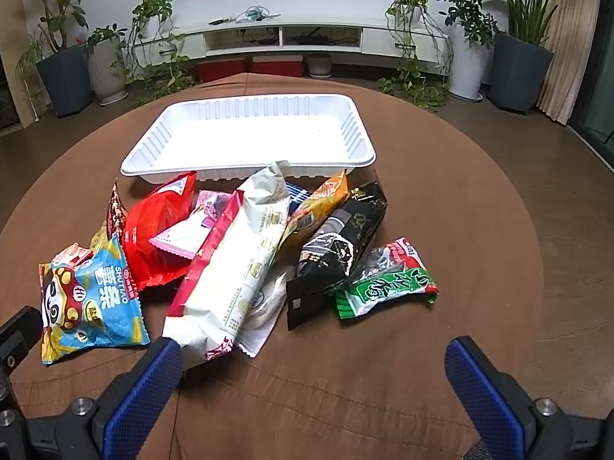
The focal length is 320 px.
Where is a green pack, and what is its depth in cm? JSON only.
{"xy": [390, 287], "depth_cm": 19.1}
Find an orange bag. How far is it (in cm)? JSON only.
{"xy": [317, 207], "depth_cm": 20.0}
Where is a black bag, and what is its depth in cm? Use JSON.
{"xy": [342, 241], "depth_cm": 19.4}
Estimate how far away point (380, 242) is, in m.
0.250
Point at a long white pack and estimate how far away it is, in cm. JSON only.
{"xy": [234, 272], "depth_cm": 16.9}
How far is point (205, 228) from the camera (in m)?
0.195
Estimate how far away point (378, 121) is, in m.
0.424
